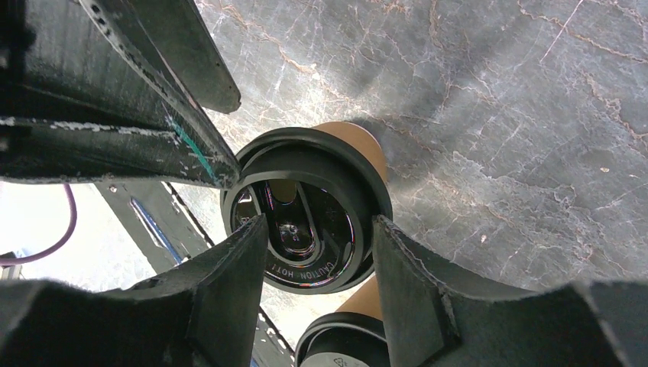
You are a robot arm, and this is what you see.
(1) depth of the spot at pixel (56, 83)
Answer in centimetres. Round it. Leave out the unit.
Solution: 9
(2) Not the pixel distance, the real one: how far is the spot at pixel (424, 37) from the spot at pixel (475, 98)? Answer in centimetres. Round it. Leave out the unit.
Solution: 5
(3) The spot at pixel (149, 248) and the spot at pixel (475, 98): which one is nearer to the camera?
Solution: spot at pixel (475, 98)
